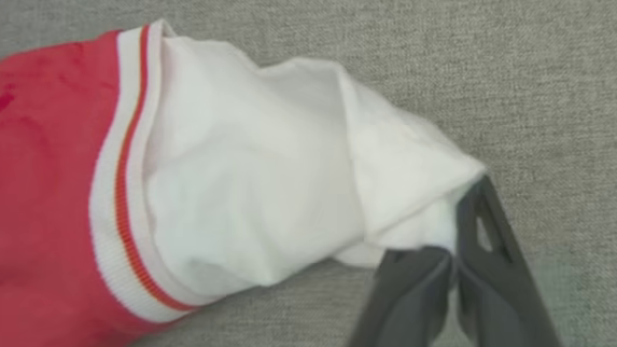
What's the distance to the surface at (613, 292) from the camera position in cm? Digits only.

13.4

How far away from the viewer does the surface at (341, 12) sit in cm? Digits only.

17.0

From this vantage point, how far off is the surface at (157, 119) in cm? Digits only.

15.2

